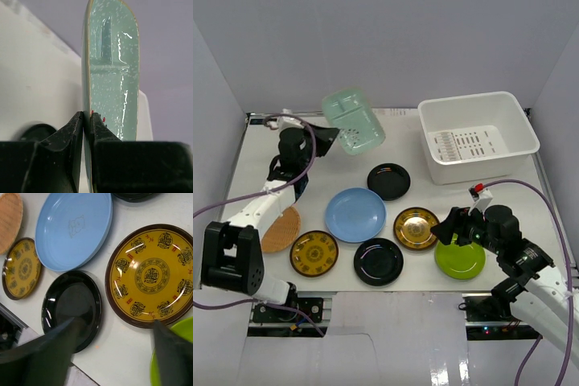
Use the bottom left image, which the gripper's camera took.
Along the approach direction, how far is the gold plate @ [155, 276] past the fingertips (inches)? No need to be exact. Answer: 5
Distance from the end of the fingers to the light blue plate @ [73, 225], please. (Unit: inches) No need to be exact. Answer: 12
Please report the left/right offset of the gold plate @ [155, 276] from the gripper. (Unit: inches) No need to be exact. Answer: 2 to the right
